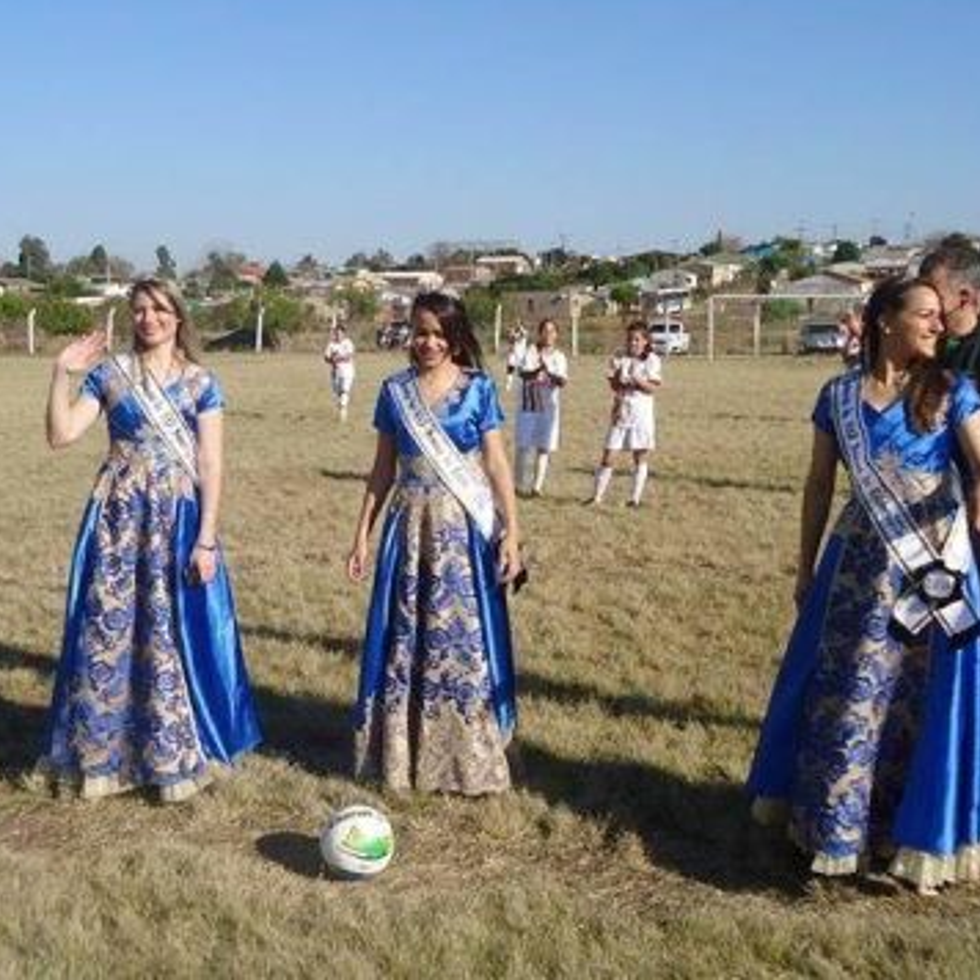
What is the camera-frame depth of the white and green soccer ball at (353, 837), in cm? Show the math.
Opposite edges: (318, 841), (396, 841)
True size across the line of sight: about 26.5 cm
Apparent size = 396 - 318 = 78 px
Focal length: about 1290 px
Distance from the camera = focal length * true size / apparent size = 1290 * 26.5 / 78 = 438.3 cm
